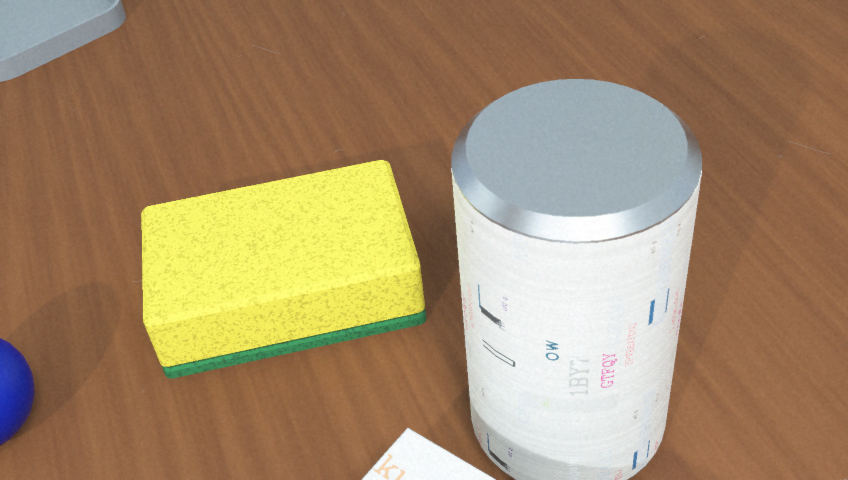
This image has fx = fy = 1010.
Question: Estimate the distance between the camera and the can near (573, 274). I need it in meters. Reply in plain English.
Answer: Looking through the camera, the can near (573, 274) is about 0.255 m away.

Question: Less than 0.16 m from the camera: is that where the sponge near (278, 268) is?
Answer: No.

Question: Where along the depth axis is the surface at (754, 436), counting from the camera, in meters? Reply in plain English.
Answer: The surface at (754, 436) lies at roughly 0.340 m from the camera.

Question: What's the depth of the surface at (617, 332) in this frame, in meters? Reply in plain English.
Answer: Seen from the camera, the surface at (617, 332) lies at a depth of 0.272 m.

